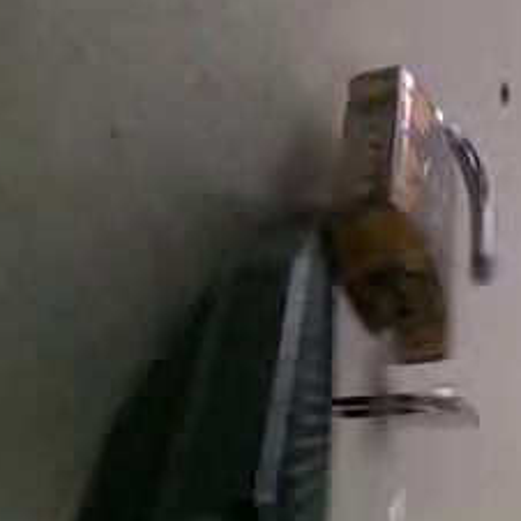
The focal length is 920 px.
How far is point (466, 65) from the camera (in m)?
0.149
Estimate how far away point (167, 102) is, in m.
0.091
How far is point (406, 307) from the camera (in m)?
0.107
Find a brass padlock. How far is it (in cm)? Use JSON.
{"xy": [406, 153], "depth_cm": 10.1}
